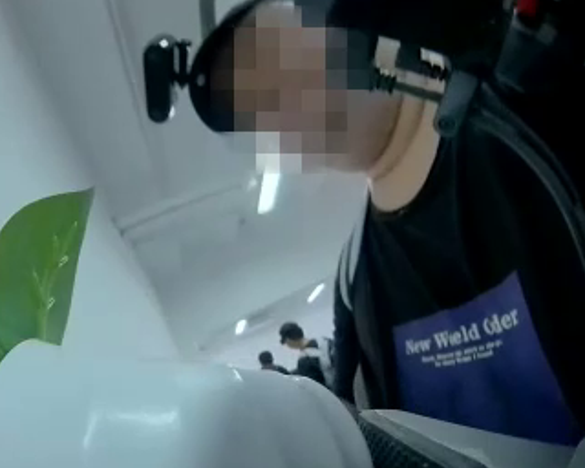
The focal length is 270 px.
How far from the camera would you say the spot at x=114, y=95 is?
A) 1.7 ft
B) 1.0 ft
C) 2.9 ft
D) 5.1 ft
D)
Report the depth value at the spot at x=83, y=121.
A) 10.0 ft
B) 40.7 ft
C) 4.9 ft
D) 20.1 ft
C)
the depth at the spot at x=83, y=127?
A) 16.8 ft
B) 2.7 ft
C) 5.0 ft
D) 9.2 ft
C)
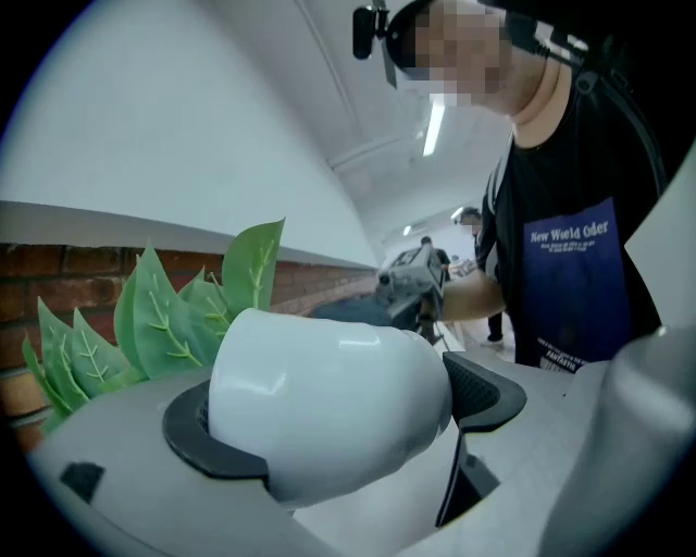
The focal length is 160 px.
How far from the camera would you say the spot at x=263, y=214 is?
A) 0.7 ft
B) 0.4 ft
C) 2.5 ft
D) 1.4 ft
D)
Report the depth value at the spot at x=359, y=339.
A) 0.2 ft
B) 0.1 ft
A)
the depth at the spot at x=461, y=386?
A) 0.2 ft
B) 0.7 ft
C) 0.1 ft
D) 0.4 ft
A)
